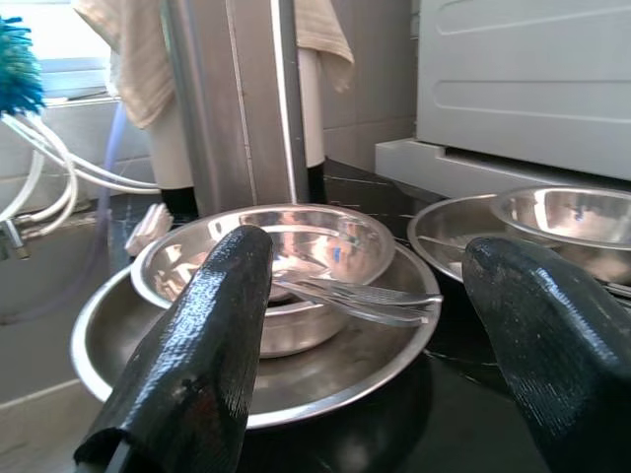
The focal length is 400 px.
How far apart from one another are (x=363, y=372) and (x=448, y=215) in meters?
0.168

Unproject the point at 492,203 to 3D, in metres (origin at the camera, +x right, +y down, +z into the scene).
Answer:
(0.131, -0.022, 0.290)

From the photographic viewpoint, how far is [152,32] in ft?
1.236

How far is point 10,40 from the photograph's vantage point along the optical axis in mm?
338

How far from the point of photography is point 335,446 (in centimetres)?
16.7

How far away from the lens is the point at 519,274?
76mm

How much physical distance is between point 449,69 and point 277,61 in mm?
241

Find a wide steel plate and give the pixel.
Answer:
[109,334]

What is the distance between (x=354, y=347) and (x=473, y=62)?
0.367 metres

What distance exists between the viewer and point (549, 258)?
0.074m

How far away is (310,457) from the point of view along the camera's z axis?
16.2cm

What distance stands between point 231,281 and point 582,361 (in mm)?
58

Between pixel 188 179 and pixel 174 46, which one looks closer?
pixel 174 46

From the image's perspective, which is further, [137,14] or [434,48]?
[434,48]

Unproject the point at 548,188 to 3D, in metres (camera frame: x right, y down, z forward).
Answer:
(0.178, -0.034, 0.299)

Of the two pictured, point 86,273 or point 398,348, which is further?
point 86,273

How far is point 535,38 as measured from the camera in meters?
0.375

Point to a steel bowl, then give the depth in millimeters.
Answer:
(187,254), 254 millimeters

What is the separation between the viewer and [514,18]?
389mm
